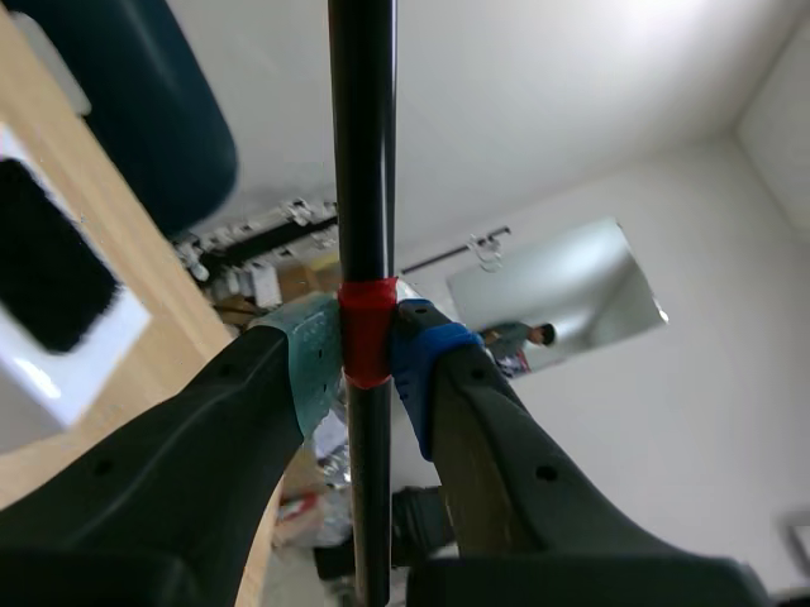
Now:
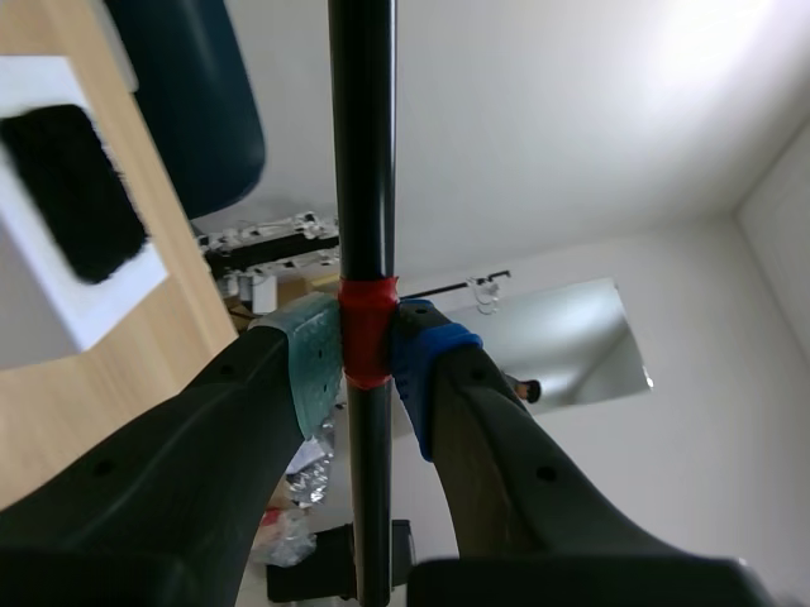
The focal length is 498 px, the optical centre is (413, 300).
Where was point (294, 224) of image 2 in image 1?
[284, 213]
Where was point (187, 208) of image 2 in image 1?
[168, 229]
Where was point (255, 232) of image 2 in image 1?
[245, 227]
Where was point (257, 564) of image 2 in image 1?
[303, 548]
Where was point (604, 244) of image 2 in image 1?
[601, 183]
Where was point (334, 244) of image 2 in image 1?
[328, 226]
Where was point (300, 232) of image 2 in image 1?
[291, 220]
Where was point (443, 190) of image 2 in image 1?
[429, 153]
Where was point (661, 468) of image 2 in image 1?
[685, 399]
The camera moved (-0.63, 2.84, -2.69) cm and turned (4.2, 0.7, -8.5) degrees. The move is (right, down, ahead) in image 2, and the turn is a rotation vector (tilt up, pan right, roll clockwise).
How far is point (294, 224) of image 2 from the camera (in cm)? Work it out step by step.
Same point in image 1: (284, 213)
Lens distortion: small
With the camera's turn undone = (284, 213) rotated by (-4.2, -0.7, 8.5) degrees = (291, 232)
Shift in y = 232 - 224 = 8 px, too small to triangulate
Estimated depth: about 201.3 cm
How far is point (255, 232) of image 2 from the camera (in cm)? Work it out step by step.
Same point in image 1: (245, 227)
Lens distortion: small
With the camera's turn undone = (245, 227) rotated by (-4.2, -0.7, 8.5) degrees = (250, 239)
Shift in y = 239 - 232 = 7 px, too small to triangulate
Estimated depth: about 203.4 cm
